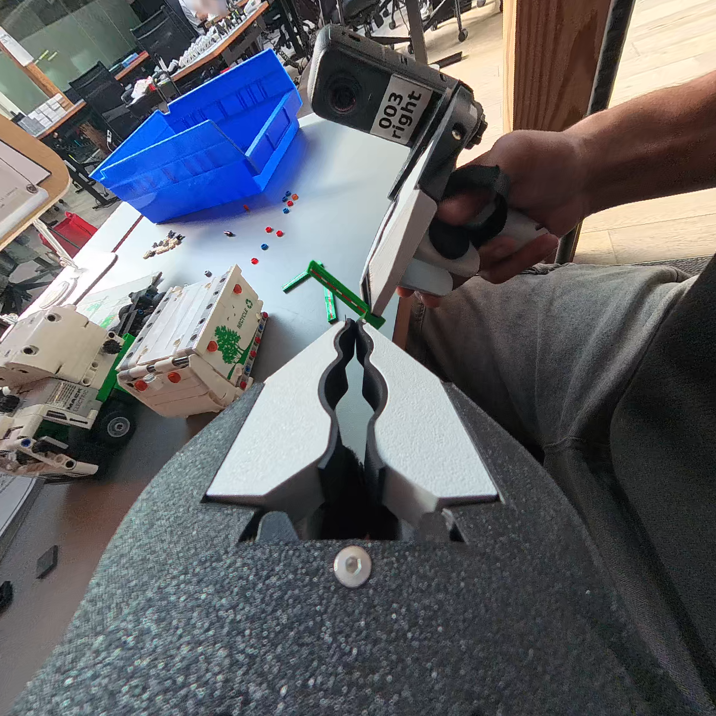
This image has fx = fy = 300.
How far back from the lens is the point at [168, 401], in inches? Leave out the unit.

8.9

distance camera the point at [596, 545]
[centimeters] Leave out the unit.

23.7

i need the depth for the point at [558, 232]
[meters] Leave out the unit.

0.212

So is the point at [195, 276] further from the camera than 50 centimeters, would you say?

nope

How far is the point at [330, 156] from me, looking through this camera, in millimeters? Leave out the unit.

425

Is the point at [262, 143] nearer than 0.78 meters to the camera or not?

yep

